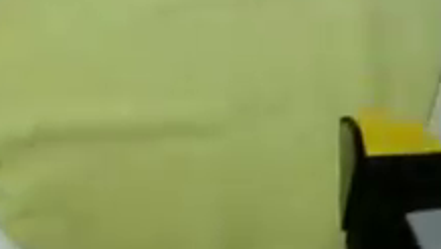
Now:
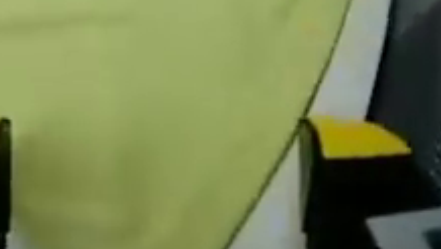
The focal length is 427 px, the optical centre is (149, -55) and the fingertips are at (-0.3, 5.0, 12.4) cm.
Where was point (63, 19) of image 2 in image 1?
[160, 129]
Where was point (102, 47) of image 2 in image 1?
[197, 159]
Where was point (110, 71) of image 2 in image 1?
[206, 183]
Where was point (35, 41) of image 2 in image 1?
[132, 151]
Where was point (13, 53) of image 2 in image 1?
[110, 163]
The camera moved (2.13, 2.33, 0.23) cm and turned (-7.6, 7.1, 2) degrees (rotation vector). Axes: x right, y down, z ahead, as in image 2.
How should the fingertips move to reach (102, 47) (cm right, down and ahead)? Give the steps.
Same point in image 1: (197, 159)
Lens distortion: too large to triangulate
Depth: about 15.8 cm
Right of the camera = (x - centre x) * depth / focal length = (102 - 149) * 15.8 / 427 = -1.7 cm
Down from the camera = (y - centre y) * depth / focal length = (47 - (-55)) * 15.8 / 427 = 3.8 cm
From the fingertips = (right, down, depth) - fingertips = (-1.7, 3.8, 15.8) - (-0.3, 5.0, 12.4) = (-1.4, -1.2, 3.4) cm
If I closed now, would that point be between the fingertips? no
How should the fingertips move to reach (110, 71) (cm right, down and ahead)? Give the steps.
Same point in image 1: (206, 183)
Lens distortion: too large to triangulate
Depth: about 15.1 cm
Right of the camera: about -1.5 cm
Down from the camera: about 4.6 cm
From the fingertips = (right, down, depth) - fingertips = (-1.5, 4.6, 15.1) - (-0.3, 5.0, 12.4) = (-1.2, -0.4, 2.7) cm
If I closed now, would that point be between the fingertips? no
